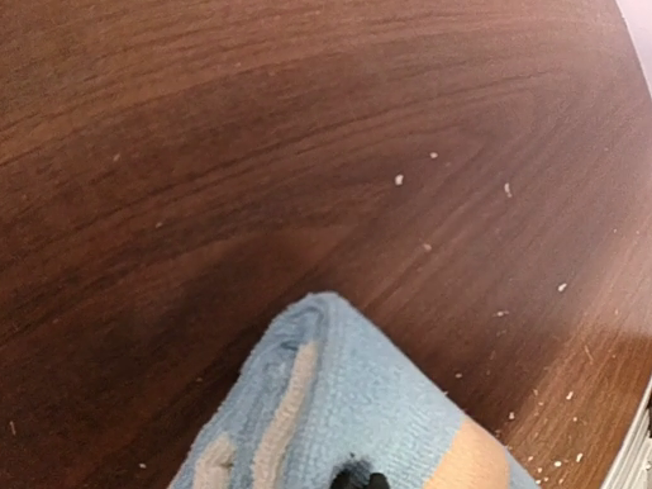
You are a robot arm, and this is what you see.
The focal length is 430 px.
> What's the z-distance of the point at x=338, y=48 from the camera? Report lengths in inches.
About 5.3 in.
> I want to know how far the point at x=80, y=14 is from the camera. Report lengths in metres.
Looks like 0.090 m.
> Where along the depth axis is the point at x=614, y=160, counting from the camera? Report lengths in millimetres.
Its depth is about 270 mm.
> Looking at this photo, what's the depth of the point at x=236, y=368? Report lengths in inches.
The point at x=236, y=368 sits about 4.2 in away.
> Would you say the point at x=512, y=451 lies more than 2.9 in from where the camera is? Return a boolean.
true
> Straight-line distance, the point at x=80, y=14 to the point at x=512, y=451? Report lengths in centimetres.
It's about 23.5 cm.
